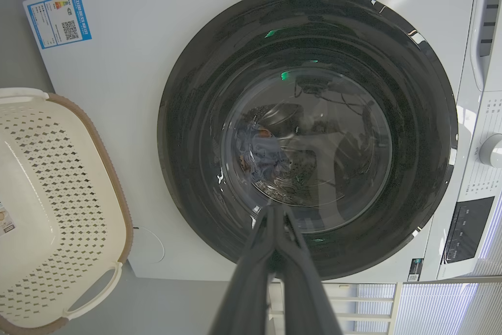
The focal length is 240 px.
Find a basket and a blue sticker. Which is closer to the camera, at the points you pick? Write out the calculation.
Basket: at (52, 230), depth ≈ 39.2 cm
Blue sticker: at (59, 16), depth ≈ 34.4 cm
Depths: 34.4 < 39.2
Answer: blue sticker
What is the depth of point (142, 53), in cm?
35.0
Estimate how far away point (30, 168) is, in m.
0.361
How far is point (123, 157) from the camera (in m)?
0.427
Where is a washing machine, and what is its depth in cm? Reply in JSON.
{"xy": [261, 102], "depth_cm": 38.0}
